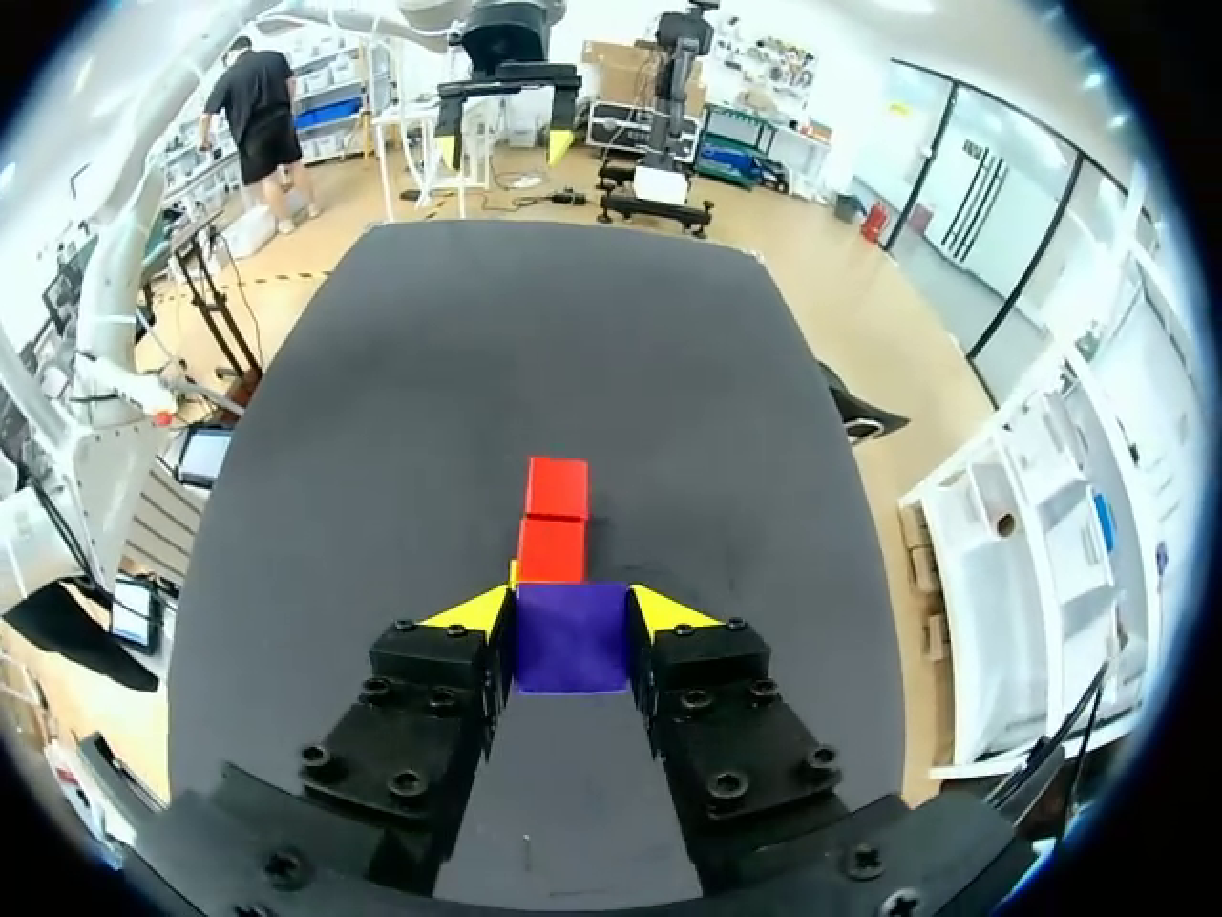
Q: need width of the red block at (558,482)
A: 29 mm.
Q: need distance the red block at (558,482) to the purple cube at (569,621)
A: 95 mm.
